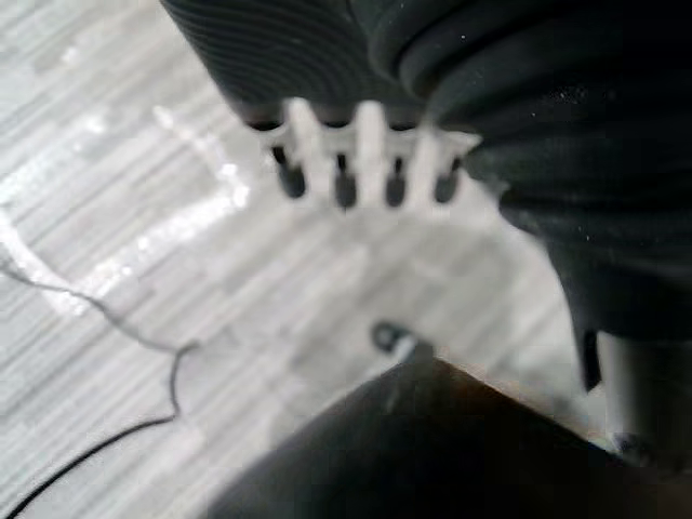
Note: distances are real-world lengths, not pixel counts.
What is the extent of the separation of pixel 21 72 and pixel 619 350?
40.89 inches

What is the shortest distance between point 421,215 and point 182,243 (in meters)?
0.44

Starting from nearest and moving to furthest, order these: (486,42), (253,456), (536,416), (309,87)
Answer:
(486,42) < (309,87) < (536,416) < (253,456)

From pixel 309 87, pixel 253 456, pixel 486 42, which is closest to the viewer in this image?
pixel 486 42

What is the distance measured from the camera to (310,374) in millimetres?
560

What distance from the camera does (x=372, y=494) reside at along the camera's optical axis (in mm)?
65

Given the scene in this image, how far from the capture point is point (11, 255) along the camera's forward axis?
586 mm

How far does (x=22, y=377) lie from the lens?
0.55 metres

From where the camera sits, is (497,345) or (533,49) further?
(497,345)

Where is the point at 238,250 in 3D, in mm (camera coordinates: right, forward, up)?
(-217, 601, 33)

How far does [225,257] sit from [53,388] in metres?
0.35

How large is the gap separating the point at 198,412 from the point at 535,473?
1.919ft

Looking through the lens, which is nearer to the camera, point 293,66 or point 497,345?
point 293,66

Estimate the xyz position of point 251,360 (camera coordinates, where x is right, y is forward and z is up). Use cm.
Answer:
(-18.1, 56.4, -15.9)

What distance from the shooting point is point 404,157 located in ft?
0.46

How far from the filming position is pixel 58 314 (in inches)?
22.49

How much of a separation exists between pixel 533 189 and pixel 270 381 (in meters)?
0.56

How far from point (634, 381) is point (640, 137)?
9.4cm

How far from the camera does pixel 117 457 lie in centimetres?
53.6

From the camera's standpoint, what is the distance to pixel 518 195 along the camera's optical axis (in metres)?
0.08

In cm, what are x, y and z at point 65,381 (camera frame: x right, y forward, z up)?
(-49.3, 55.2, -19.1)

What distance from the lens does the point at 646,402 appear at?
12.3 cm

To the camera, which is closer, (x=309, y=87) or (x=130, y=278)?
(x=309, y=87)
